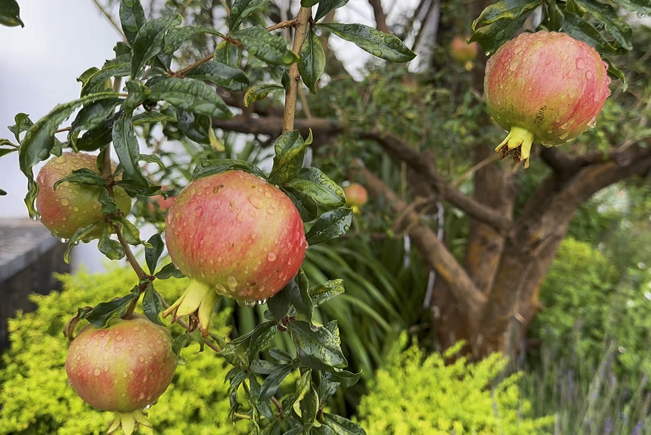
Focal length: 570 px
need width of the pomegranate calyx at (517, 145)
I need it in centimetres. 1.9cm.
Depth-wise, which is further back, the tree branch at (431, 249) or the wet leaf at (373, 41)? The tree branch.
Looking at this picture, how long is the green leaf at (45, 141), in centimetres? 6.5cm.
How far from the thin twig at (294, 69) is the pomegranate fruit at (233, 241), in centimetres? 11.6cm.
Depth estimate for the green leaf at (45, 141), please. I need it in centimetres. 28.8cm.
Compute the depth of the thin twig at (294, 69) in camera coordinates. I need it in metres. 0.347m.
